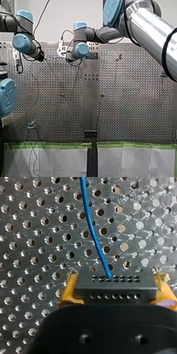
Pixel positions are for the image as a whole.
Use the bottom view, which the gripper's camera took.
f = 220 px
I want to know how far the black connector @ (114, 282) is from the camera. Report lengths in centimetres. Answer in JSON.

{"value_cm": 11.5}

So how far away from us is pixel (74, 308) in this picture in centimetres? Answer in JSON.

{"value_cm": 8.5}

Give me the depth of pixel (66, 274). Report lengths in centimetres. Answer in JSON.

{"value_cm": 25.3}

